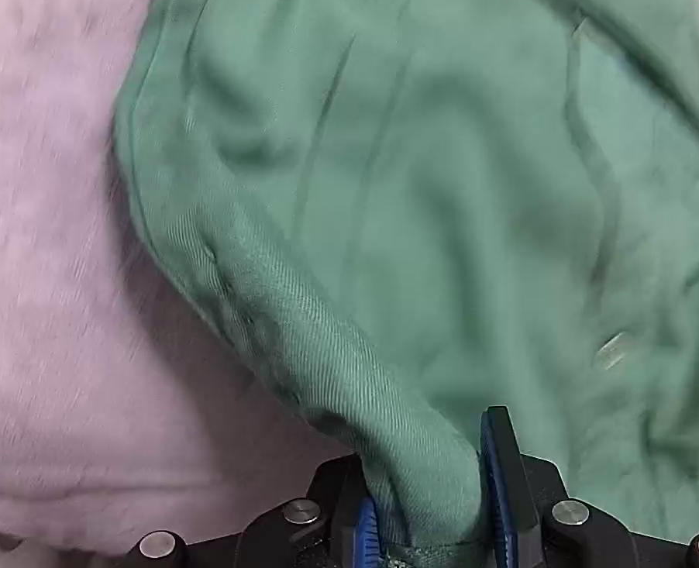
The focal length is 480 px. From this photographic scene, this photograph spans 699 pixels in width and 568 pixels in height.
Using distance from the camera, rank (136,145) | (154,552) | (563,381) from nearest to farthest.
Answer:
(154,552) → (136,145) → (563,381)

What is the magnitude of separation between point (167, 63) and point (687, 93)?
336 mm

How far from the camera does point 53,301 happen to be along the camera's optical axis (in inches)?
5.98

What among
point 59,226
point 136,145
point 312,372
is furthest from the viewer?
point 59,226

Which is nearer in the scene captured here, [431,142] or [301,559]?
[301,559]

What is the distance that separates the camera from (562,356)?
18.9cm

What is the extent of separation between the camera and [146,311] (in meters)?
0.156

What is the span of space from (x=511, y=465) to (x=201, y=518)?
12.3 centimetres

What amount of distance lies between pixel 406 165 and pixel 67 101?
0.136 metres

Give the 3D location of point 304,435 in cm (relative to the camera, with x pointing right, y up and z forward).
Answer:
(-1.8, -5.6, 17.4)

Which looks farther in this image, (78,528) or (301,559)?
(78,528)

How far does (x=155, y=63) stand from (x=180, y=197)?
67mm

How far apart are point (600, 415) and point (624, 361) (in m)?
0.030

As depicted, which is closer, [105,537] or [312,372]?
[312,372]

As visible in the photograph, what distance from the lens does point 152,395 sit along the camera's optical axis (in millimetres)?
154

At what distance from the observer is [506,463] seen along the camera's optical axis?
0.278ft

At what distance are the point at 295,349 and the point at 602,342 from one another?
16.7 centimetres

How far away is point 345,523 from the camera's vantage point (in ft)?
0.240

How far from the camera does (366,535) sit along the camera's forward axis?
0.075m

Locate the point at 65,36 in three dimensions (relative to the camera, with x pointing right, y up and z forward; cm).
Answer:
(-11.8, 9.7, 14.8)

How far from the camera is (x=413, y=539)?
83 mm

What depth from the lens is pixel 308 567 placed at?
6.6cm

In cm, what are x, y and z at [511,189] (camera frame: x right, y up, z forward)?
(6.6, 4.0, 18.7)
